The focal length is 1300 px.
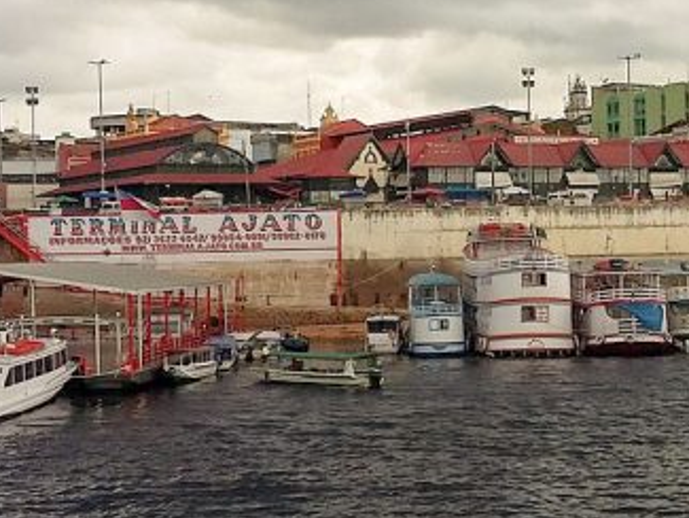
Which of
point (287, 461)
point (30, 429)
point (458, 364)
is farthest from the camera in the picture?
point (458, 364)

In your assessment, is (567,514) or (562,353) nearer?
(567,514)

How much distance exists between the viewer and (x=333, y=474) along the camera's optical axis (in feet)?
148

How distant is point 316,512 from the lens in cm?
4031

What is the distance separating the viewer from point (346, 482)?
43898mm

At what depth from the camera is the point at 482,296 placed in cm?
7769

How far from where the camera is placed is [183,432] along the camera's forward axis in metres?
54.2

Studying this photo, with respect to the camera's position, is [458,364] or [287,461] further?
[458,364]

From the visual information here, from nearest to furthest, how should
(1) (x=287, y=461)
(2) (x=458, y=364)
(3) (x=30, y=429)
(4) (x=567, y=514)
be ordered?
1. (4) (x=567, y=514)
2. (1) (x=287, y=461)
3. (3) (x=30, y=429)
4. (2) (x=458, y=364)

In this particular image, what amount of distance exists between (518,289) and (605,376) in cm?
1083

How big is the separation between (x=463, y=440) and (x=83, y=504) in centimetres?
1453

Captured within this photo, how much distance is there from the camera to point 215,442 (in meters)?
51.7

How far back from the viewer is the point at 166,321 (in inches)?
2918

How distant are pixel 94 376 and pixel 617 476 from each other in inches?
1203

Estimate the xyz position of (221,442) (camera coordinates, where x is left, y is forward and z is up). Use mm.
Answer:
(4531, 51651, -6944)

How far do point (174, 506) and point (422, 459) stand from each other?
9.43 meters

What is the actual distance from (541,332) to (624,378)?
1086cm

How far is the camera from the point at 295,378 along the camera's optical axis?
218 feet

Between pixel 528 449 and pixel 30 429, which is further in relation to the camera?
pixel 30 429

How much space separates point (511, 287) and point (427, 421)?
22846mm

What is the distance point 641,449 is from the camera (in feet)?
155

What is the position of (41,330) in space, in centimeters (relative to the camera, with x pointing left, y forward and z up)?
(1819, 8367, -420)

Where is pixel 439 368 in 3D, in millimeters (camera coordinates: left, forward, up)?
(-5334, 72285, -6001)
